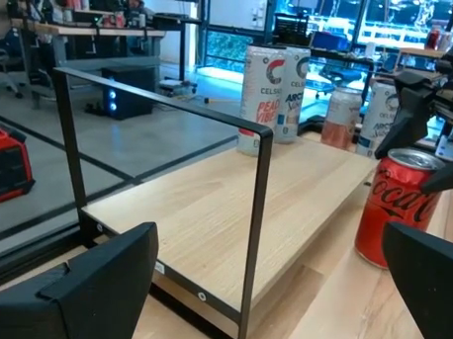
(1) Suppose you drive the end effector forward by 27 cm. Would you still come up short of the red cola can at (x=395, y=210)?
A. Yes B. No
Solution: B. No
(2) Is the red cola can at (x=395, y=210) found on the right side of the jaws from the camera's view?
A. No B. Yes
Solution: B. Yes
